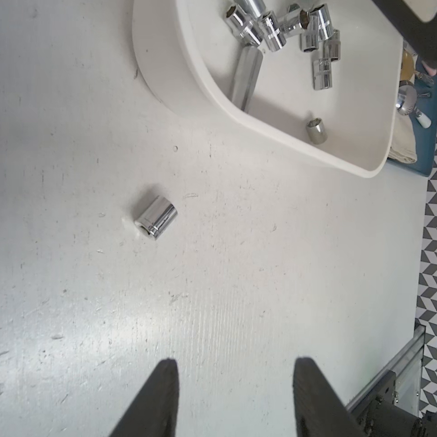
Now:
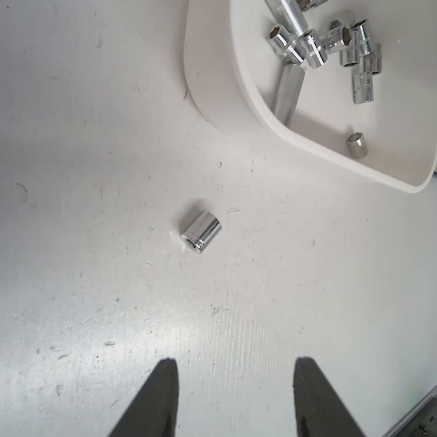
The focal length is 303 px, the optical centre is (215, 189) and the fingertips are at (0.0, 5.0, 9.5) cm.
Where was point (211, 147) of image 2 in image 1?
[166, 130]
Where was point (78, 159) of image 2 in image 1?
[14, 140]
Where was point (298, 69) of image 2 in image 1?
[255, 51]
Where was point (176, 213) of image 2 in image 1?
[128, 199]
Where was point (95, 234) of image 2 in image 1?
[37, 222]
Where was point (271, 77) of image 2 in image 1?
[229, 58]
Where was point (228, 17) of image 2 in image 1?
out of view
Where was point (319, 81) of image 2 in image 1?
[279, 65]
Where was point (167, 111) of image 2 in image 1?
[116, 90]
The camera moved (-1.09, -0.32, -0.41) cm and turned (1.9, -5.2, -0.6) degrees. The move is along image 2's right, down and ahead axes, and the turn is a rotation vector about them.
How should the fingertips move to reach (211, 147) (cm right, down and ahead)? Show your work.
In image 1: (166, 130)
Lens distortion: small
With the camera's turn undone = (166, 130) rotated by (-1.9, 5.2, 0.6) degrees = (195, 141)
Disparity in x = 195 - 211 = -16 px
Pixels from centre = 195 - 215 = -20 px
Depth = (focal length * move right - pixels from centre * move ahead) / disparity = (303 * (-1.09) - (-20) * (-0.41)) / (-16) = (-330.27 - 8.2) / (-16) = -338.47 / (-16) = 21.2 cm
Right of the camera = (x - centre x) * depth / focal length = (211 - 215) * 21.2 / 303 = -0.3 cm
Down from the camera = (y - centre y) * depth / focal length = (147 - 189) * 21.2 / 303 = -2.9 cm
From the fingertips = (right, down, depth) - fingertips = (-0.3, -2.9, 21.2) - (0.0, 5.0, 9.5) = (-0.3, -7.9, 11.7) cm
Between the fingers? no
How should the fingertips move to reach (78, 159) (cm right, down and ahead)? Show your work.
In image 1: (14, 140)
Lens distortion: small
With the camera's turn undone = (14, 140) rotated by (-1.9, 5.2, 0.6) degrees = (53, 151)
Disparity in x = 53 - 78 = -25 px
Pixels from centre = 53 - 215 = -162 px
Depth = (focal length * move right - pixels from centre * move ahead) / disparity = (303 * (-1.09) - (-162) * (-0.41)) / (-25) = (-330.27 - 66.42) / (-25) = -396.69 / (-25) = 15.9 cm
Right of the camera = (x - centre x) * depth / focal length = (78 - 215) * 15.9 / 303 = -7.2 cm
Down from the camera = (y - centre y) * depth / focal length = (159 - 189) * 15.9 / 303 = -1.6 cm
From the fingertips = (right, down, depth) - fingertips = (-7.2, -1.6, 15.9) - (0.0, 5.0, 9.5) = (-7.2, -6.6, 6.4) cm
Between the fingers? no
